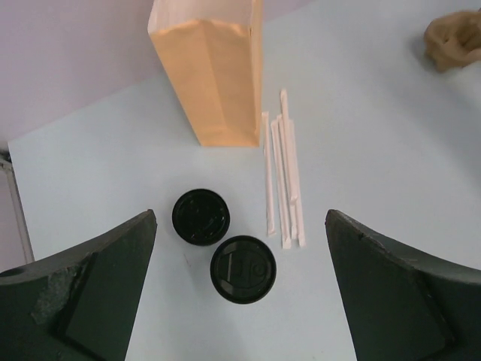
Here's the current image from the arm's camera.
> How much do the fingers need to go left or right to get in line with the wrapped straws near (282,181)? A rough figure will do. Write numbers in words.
right by seven centimetres
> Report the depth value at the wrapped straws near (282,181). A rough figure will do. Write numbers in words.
fifty-two centimetres
